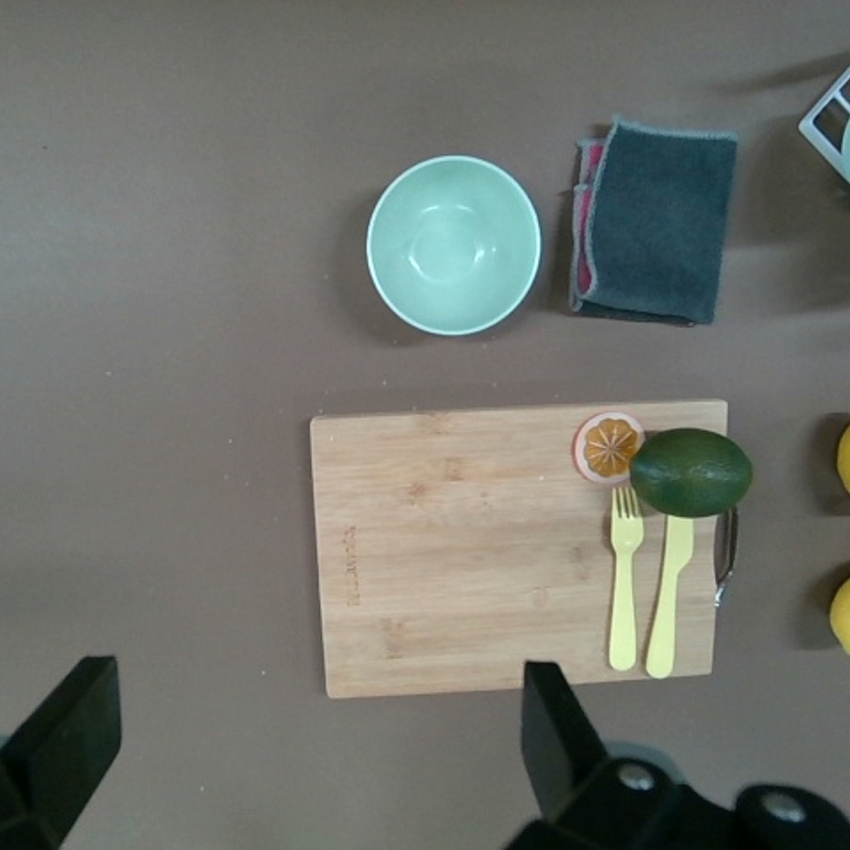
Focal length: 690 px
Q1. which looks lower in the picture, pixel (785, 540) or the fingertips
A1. The fingertips are lower in the picture.

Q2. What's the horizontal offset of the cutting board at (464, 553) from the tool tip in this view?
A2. 8.8 centimeters right to line up with the cutting board at (464, 553).

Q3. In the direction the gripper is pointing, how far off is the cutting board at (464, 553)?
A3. 37.9 centimeters forward.

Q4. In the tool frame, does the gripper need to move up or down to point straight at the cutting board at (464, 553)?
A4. In gripper coordinates, the vertical direction toward the cutting board at (464, 553) is down.

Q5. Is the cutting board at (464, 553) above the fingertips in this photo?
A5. Yes.

